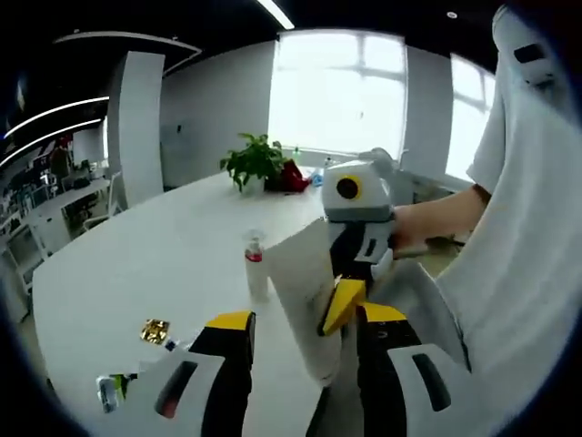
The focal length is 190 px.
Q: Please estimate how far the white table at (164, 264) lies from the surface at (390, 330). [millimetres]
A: 620 millimetres
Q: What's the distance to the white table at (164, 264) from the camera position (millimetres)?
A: 486 millimetres
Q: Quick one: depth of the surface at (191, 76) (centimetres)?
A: 229.3 centimetres
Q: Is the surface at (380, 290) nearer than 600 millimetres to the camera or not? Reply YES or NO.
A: YES
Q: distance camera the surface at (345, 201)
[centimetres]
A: 20.0 centimetres
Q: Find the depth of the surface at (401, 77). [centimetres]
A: 164.6 centimetres
